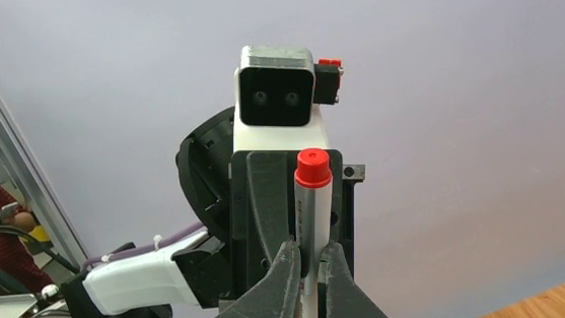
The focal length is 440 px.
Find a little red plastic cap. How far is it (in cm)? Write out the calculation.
Location: (313, 162)
Endpoints: (312, 148), (312, 188)
Apparent size = 188 - 148 = 40 px
Physical size ≈ 1.1 cm
Distance from the camera = focal length * physical size / apparent size = 440 * 1.1 / 40 = 12.1 cm
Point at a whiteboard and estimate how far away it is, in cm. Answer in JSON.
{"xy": [481, 116], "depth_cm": 76.7}
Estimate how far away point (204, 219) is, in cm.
33.8
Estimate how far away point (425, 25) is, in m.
0.712
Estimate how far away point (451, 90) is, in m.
0.747
